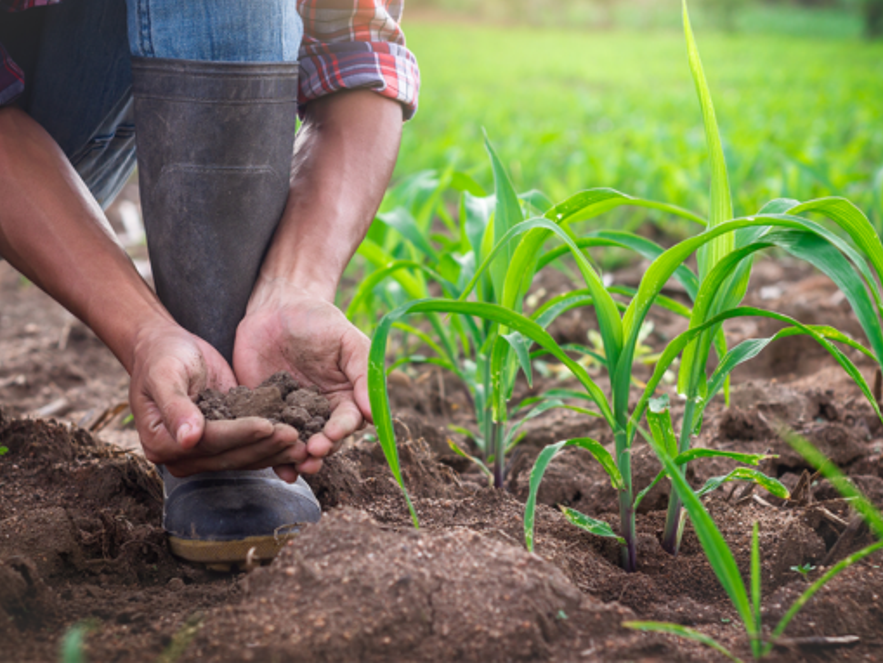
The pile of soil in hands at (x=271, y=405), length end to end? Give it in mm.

95

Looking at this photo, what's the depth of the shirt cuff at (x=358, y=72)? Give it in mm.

1021

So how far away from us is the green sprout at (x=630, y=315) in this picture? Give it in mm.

798

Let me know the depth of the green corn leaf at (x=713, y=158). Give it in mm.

786

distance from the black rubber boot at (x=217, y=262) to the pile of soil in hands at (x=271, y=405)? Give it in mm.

147

